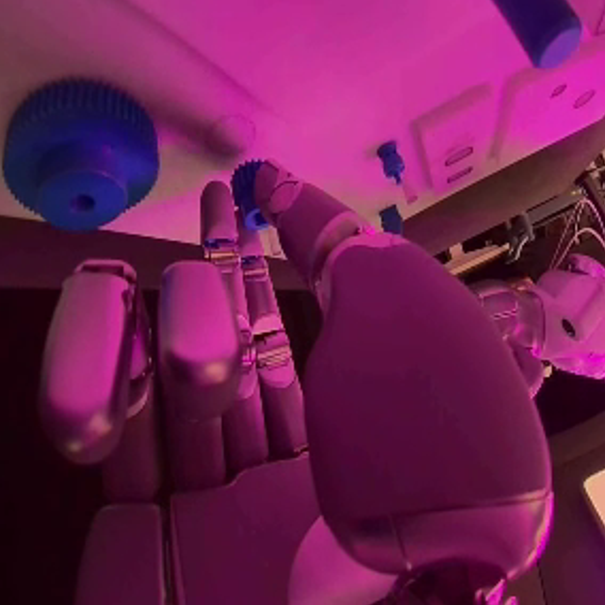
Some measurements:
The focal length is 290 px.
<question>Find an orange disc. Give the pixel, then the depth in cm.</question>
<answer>orange disc not visible</answer>
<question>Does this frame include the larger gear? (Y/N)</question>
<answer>Y</answer>
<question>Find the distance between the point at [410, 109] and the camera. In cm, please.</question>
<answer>13.3cm</answer>
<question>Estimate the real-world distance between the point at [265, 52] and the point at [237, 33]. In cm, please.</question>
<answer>1.2cm</answer>
